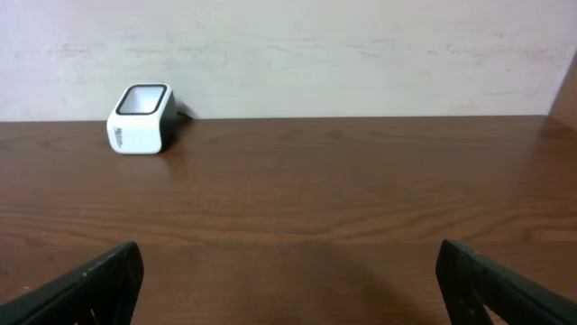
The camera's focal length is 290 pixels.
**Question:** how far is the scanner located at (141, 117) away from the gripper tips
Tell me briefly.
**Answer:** Distance is 446 mm.

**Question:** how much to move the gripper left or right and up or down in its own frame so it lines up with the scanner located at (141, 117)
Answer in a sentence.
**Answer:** It's 233 mm left and 58 mm down in the gripper's frame.

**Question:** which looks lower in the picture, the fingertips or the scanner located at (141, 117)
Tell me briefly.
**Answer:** In the picture, the fingertips appear lower than the scanner located at (141, 117).

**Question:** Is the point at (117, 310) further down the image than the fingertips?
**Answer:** Yes.

